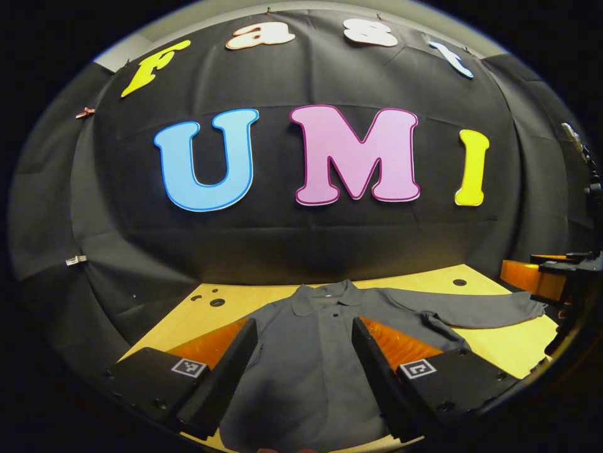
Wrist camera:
Prompt: What's the distance from my viewpoint to point (263,266)?
a: 75 millimeters
b: 152 millimeters
c: 632 millimeters
d: 310 millimeters
Response: c

Prompt: I'd like the distance from the camera to point (218,134).
a: 456 millimeters
b: 222 millimeters
Response: a

Prompt: What distance is there between point (263,266) and point (143,306)?
a: 577 millimeters
b: 811 millimeters
Response: a

Prompt: Does point (193,158) lie farther from the camera than point (440,267)?
a: No
b: Yes
Response: a

Prompt: how far is point (440,267) from point (218,134) in real life
a: 461 millimeters
b: 1692 millimeters
c: 240 millimeters
d: 883 millimeters
Response: d

Prompt: I'd like the distance from the camera to point (298,219).
a: 255 millimeters
b: 547 millimeters
Response: b

Prompt: Does the gap between the lens and point (463,186) exceed 200 millimeters?
a: No
b: Yes
Response: b

Prompt: Looking at this photo, what's the depth of point (143,306)?
a: 887 millimeters
b: 572 millimeters
Response: b

